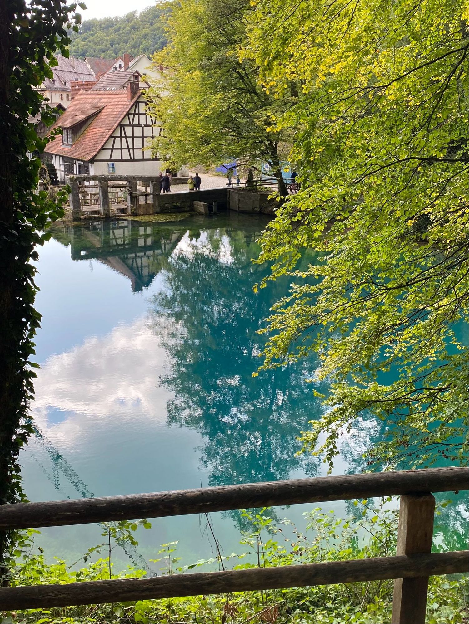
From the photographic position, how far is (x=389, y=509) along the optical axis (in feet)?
21.5

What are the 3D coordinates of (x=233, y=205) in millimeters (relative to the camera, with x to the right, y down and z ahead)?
(-49, -5572, 29203)

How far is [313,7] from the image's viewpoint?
4.64 meters

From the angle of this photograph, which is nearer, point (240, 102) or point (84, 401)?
point (84, 401)

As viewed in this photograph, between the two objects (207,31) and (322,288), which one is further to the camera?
(207,31)

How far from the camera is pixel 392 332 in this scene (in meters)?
5.32

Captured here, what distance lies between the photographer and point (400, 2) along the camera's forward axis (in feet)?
14.4

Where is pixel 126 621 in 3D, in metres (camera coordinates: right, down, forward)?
(-0.53, 1.50, 2.71)

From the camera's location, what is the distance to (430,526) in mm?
1919

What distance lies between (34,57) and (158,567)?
5178 millimetres

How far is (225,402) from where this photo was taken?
1027 centimetres

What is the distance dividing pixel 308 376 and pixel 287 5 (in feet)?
24.8

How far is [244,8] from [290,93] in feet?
11.6

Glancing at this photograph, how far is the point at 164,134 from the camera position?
1013 inches

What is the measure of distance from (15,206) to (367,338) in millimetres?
3485

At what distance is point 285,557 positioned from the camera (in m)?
3.78

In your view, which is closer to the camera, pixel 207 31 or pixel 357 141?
pixel 357 141

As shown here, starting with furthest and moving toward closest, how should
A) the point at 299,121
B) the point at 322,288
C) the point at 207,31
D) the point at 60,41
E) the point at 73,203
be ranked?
the point at 73,203, the point at 207,31, the point at 322,288, the point at 299,121, the point at 60,41

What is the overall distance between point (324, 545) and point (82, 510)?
15.3 feet

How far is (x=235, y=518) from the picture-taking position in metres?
6.87

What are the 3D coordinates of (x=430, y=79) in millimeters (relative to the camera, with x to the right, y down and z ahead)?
(1612, -1917, 4582)

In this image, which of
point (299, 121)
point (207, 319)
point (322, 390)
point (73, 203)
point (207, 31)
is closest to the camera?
point (299, 121)

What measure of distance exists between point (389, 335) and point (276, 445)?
12.8 ft
